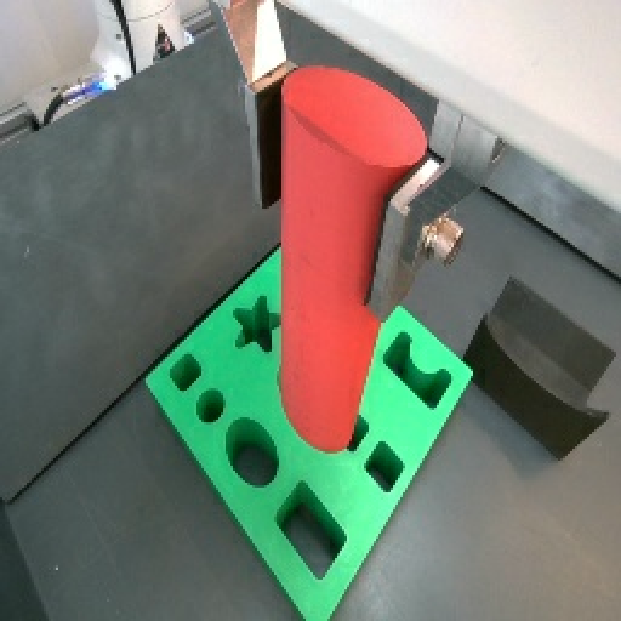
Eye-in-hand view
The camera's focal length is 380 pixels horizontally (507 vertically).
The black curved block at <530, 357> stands 6 cm high.
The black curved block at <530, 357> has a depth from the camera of 42 cm.
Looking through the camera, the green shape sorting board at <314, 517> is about 36 cm away.
